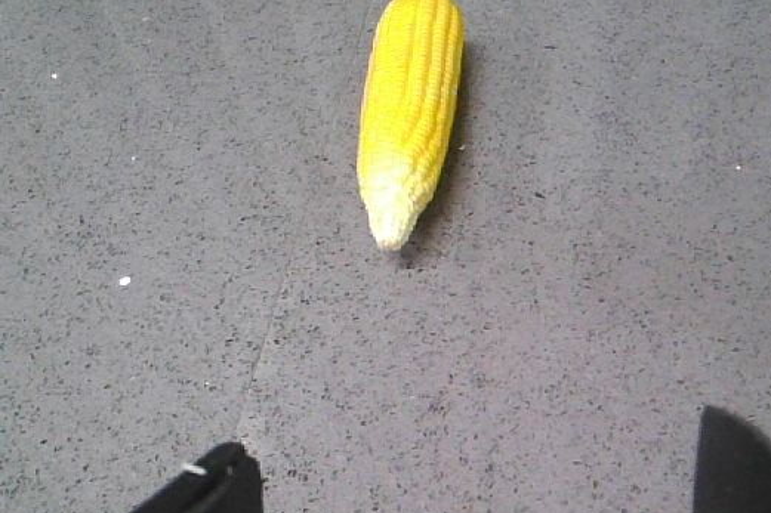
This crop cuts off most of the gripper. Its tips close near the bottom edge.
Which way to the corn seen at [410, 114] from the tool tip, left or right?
left
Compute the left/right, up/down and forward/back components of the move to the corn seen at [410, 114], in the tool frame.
left 3.4 cm, then up 2.6 cm, then forward 27.2 cm
